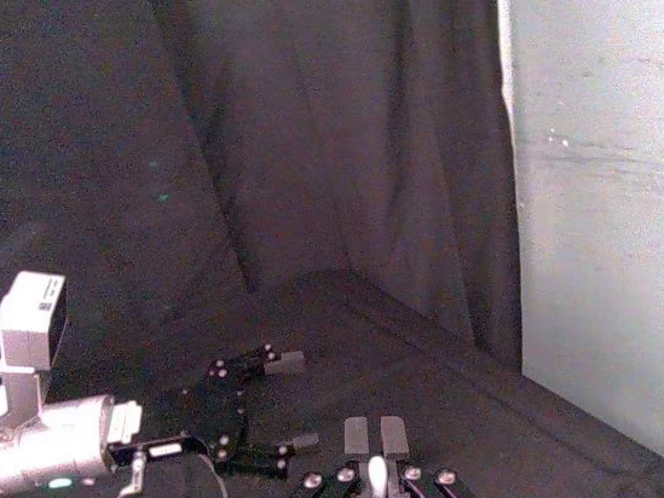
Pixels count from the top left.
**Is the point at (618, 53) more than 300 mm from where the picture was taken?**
yes

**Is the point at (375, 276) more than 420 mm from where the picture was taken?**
yes

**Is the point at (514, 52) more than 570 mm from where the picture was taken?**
yes

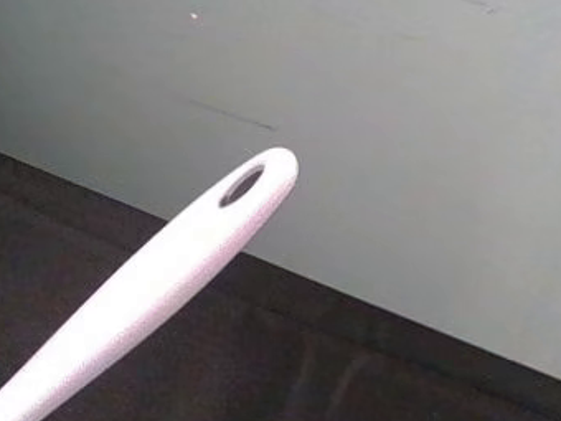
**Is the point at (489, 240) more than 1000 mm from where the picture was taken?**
no

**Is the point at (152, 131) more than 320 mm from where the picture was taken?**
yes

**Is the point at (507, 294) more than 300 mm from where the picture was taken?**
yes

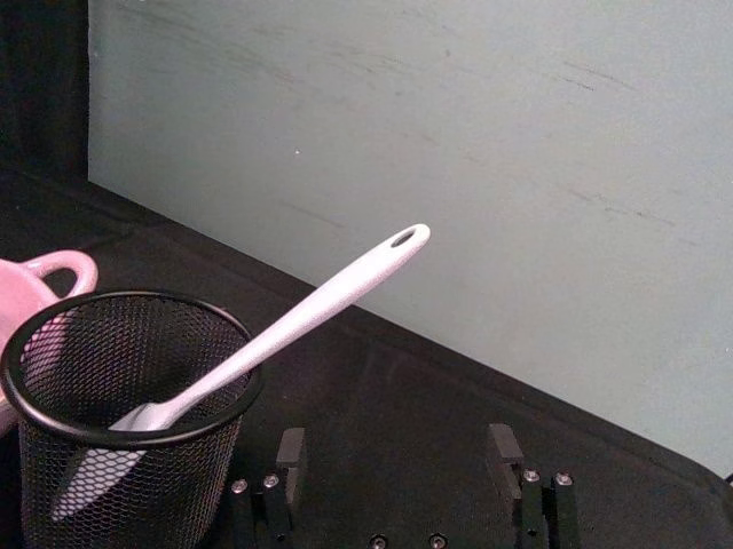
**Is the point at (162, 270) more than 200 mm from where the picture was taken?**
yes

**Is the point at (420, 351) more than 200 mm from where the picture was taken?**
yes

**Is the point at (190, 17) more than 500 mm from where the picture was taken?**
yes

